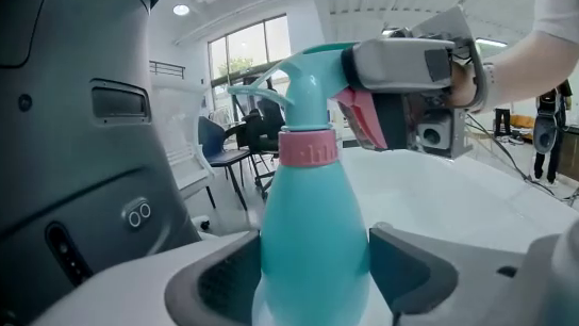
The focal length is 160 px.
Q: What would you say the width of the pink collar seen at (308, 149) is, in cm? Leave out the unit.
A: 2.0
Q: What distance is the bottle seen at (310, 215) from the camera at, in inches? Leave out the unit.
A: 3.4
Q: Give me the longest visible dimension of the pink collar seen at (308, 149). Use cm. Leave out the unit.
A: 3.5
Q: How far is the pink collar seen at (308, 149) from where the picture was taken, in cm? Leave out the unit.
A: 9.1
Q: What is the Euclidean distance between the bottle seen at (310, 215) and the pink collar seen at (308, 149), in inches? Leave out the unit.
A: 1.5
